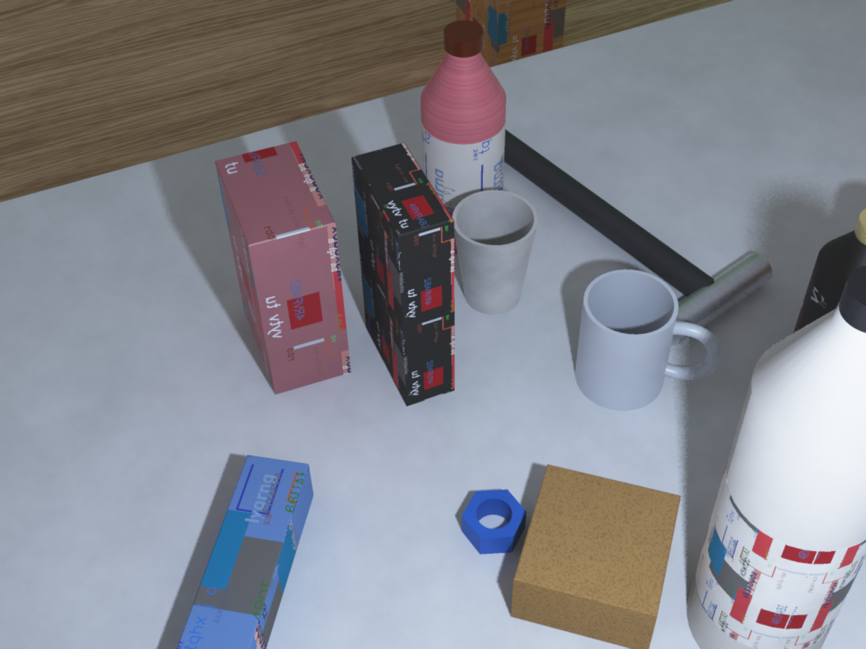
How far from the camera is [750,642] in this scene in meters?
0.708

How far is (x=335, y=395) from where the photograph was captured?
2.957 ft

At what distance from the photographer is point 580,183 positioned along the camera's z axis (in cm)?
102.9

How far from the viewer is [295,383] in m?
0.901

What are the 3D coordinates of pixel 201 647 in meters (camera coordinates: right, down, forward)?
(-0.142, 0.198, 0.718)

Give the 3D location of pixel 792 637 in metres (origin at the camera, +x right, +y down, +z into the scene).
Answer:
(0.213, 0.186, 0.695)

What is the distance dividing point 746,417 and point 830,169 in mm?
538

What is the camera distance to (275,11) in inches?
98.17

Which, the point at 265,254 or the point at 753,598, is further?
the point at 265,254

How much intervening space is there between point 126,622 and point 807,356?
1.548 feet

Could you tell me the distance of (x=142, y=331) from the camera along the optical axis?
3.117 feet

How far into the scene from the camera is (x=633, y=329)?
2.995 feet

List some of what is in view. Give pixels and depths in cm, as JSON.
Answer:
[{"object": "cup", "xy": [493, 265], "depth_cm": 90.3}]

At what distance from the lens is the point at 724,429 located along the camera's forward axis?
0.873 meters

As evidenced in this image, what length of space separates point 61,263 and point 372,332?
0.938ft

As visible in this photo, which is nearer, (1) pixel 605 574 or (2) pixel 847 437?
(2) pixel 847 437

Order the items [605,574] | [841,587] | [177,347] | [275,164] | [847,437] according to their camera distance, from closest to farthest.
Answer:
[847,437] → [841,587] → [605,574] → [275,164] → [177,347]

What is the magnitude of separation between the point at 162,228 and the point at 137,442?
234mm
